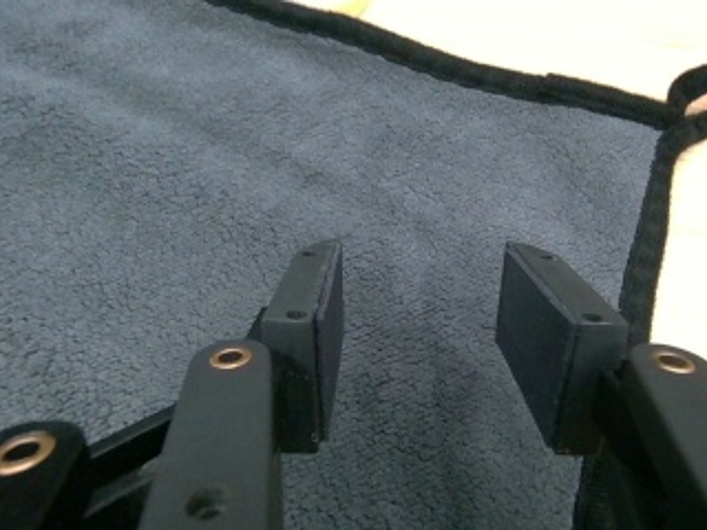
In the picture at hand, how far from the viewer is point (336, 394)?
0.341 ft

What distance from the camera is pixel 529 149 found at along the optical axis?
0.160m

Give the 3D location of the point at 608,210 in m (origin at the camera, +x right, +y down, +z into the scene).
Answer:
(0.080, -0.017, 0.145)

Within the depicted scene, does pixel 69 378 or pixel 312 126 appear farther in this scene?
pixel 312 126

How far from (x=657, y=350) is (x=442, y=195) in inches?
3.62

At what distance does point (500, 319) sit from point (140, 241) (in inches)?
3.75

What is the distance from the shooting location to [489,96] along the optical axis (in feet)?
0.574

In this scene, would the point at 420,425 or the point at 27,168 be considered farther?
the point at 27,168

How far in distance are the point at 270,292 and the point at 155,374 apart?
0.031m

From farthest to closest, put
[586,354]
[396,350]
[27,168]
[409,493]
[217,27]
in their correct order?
[217,27], [27,168], [396,350], [409,493], [586,354]

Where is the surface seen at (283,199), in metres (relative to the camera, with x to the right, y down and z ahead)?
(-0.021, -0.020, 0.148)

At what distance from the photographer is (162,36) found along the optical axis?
0.196m

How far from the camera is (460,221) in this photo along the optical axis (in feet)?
0.471

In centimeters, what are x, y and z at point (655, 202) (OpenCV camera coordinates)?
(9.5, -2.0, 14.5)

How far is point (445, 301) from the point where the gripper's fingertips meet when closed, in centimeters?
1.3

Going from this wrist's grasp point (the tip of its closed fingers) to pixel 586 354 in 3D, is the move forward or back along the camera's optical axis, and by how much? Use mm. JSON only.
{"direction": "back", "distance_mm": 43}

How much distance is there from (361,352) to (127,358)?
5.1cm

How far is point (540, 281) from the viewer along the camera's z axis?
82 mm

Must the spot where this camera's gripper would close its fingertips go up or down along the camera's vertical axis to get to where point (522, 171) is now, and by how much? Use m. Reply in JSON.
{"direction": "up", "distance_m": 0.037}

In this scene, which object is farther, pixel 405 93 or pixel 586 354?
pixel 405 93

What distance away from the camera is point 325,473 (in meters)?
0.096

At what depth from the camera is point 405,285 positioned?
13.1 centimetres

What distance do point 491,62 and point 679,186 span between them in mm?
83

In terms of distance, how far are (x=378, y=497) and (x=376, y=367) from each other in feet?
0.093

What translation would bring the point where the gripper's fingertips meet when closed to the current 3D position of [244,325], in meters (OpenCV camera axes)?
(-0.041, 0.008, 0.001)

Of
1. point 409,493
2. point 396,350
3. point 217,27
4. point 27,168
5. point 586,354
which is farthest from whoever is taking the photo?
point 217,27

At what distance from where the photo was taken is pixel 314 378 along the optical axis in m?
0.074
